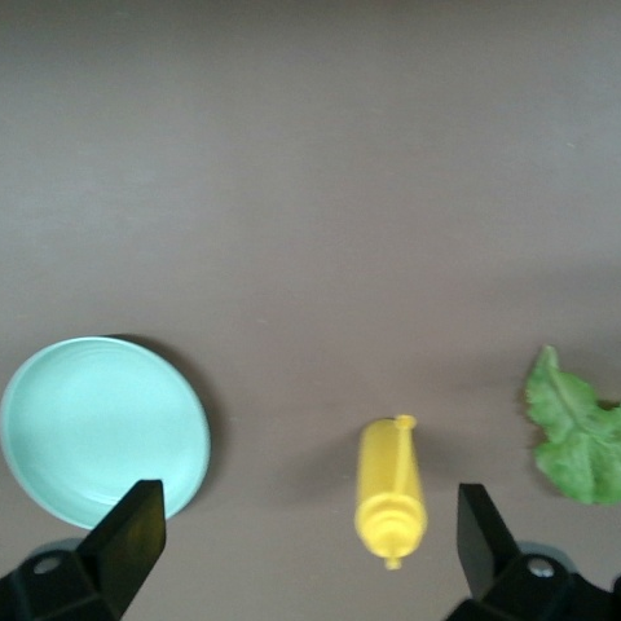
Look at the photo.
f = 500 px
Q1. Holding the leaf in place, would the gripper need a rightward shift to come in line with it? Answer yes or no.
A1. yes

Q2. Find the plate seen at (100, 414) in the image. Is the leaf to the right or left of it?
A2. right

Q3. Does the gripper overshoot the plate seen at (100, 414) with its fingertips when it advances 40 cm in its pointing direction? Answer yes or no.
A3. yes

